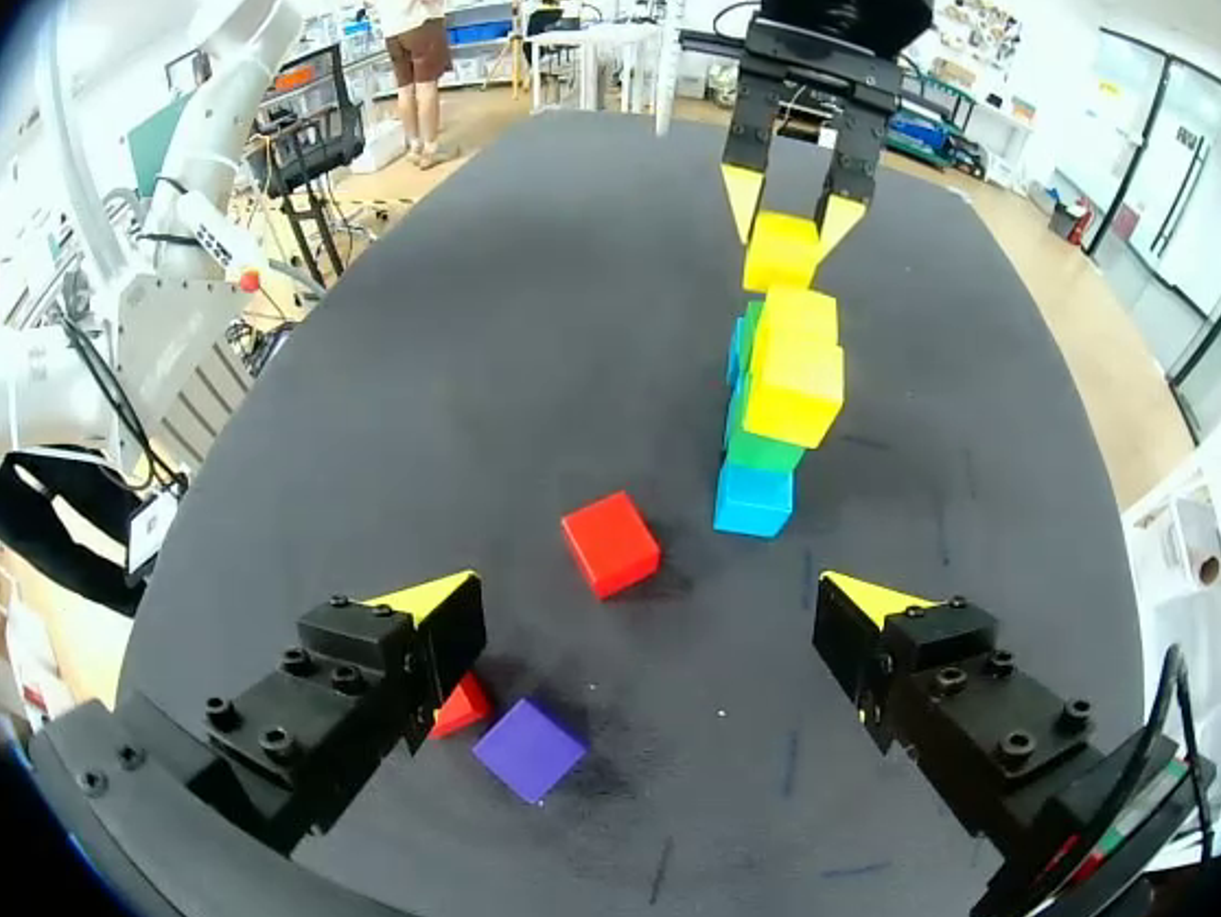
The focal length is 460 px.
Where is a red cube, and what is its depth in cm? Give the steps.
Position in the image: (615, 548)
Endpoints: (577, 561), (644, 528)
Apparent size = √((644 − 577)² + (561 − 528)²) = 75 px
Physical size ≈ 2.9 cm
Distance from the camera = focal length × physical size ÷ apparent size = 460 × 2.9 ÷ 75 = 17.8 cm
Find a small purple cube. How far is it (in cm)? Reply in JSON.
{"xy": [528, 751], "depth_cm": 12.3}
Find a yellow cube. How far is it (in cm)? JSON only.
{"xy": [786, 252], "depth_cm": 20.0}
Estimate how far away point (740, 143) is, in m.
0.185
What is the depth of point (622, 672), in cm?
17.1
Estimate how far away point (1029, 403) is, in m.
0.284
